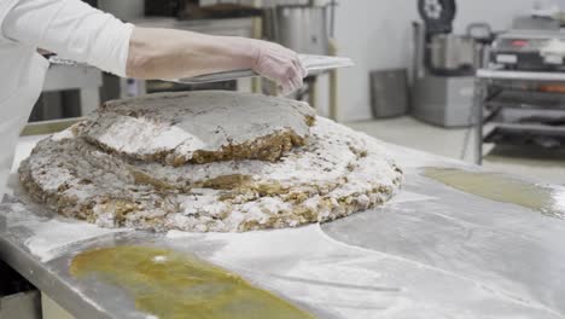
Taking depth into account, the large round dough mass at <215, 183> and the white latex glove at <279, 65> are 0.28 m apart.
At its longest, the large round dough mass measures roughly 0.79 m.
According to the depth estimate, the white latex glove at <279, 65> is 2.43 m from the camera.
